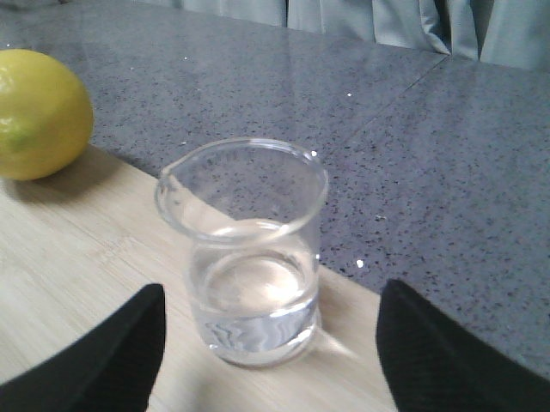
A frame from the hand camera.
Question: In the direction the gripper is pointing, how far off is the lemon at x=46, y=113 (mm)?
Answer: Still 100 millimeters.

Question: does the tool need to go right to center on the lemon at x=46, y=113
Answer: nope

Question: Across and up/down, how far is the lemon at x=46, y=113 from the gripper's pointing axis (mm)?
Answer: Move the gripper 106 millimeters left and 38 millimeters up.

